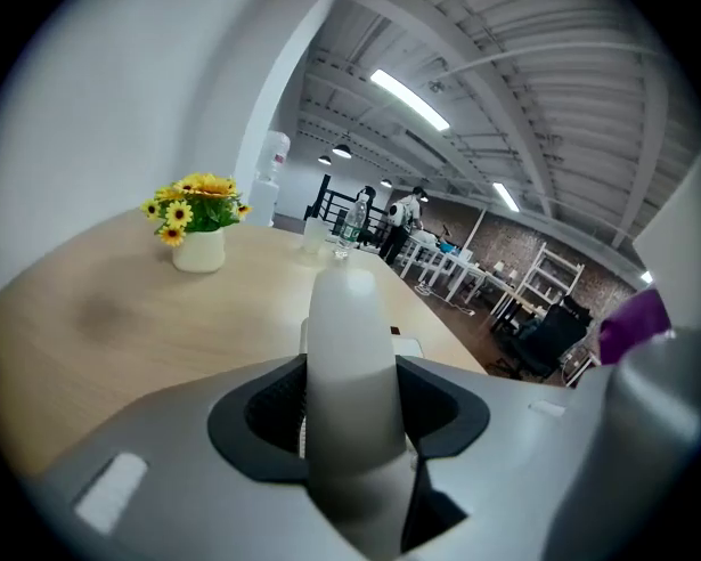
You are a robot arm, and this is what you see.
Of the white handset @ 348,352 and the surface at 440,305, the shallower in depth is the white handset @ 348,352.
Of the surface at 386,365 and the surface at 499,257, the shallower in depth is the surface at 386,365.
Of the surface at 471,403 and the surface at 355,187, the shallower in depth is the surface at 471,403.
Of the surface at 263,265 and the surface at 400,229, the shallower in depth is the surface at 263,265.
The straight-line distance between the white handset @ 348,352 and the surface at 499,257 is 17.1 ft.
The vector from the surface at 355,187 to the surface at 263,265 has a length of 19.1 ft.
